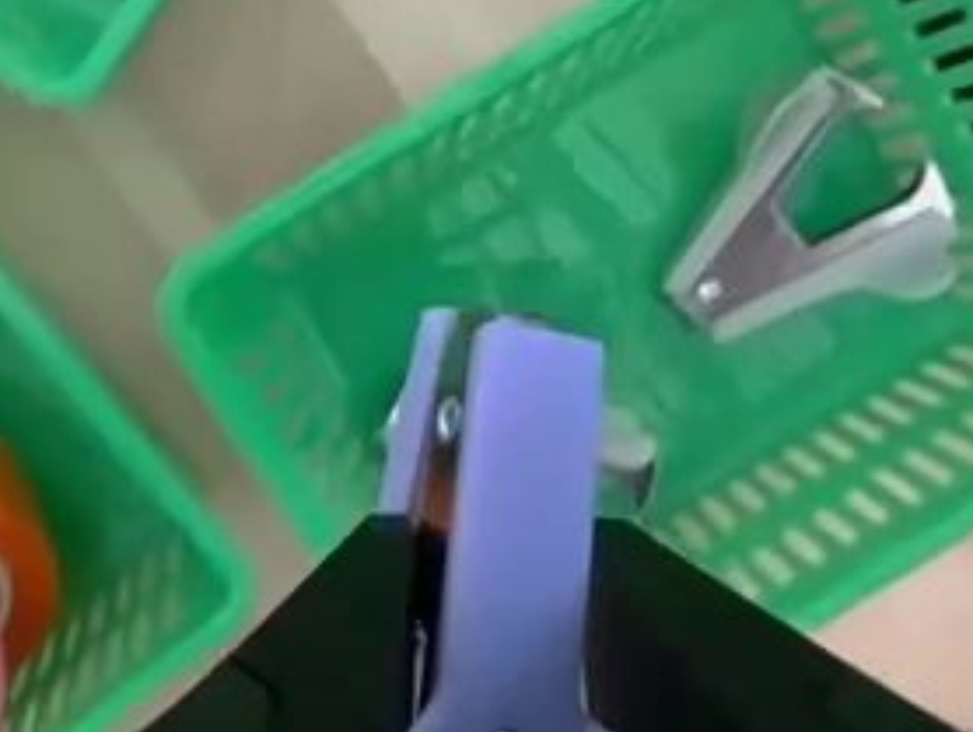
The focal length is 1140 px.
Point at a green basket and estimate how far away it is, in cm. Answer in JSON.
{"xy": [883, 418], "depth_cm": 24.6}
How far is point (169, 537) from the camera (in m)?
0.245
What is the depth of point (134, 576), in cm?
24.5
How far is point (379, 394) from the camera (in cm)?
24.7
